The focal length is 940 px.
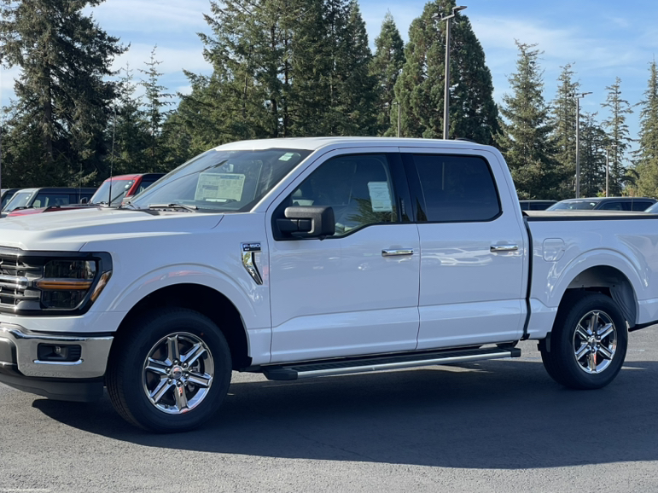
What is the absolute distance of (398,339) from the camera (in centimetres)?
706

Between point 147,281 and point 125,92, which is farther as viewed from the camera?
point 125,92

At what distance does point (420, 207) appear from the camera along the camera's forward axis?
24.0 feet

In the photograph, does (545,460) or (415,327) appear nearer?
(545,460)

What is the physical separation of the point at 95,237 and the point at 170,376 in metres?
1.05

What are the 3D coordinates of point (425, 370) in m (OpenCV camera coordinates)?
(0.94, 1.21, 9.24)

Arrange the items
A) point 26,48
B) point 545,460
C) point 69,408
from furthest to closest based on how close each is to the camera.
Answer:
point 26,48, point 69,408, point 545,460

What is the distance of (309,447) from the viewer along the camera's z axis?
611 cm

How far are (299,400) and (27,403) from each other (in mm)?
2115

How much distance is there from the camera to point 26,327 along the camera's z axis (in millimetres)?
5870

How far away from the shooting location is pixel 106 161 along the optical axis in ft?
175

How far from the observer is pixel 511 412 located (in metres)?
7.33

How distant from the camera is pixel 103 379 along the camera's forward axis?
19.9 ft

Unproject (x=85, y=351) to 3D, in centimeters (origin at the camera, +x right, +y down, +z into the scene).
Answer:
(-151, 66, 584)

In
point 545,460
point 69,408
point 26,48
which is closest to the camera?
point 545,460

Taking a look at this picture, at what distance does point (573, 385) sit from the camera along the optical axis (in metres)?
8.22

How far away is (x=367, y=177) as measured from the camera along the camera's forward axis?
283 inches

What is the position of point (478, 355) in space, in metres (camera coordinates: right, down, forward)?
(1.17, 0.86, 7.46)

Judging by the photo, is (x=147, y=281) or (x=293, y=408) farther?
(x=293, y=408)

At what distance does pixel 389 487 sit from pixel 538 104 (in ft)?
252

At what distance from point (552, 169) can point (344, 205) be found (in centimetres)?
7124

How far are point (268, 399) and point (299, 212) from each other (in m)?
1.95

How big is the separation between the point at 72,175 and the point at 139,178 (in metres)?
35.3
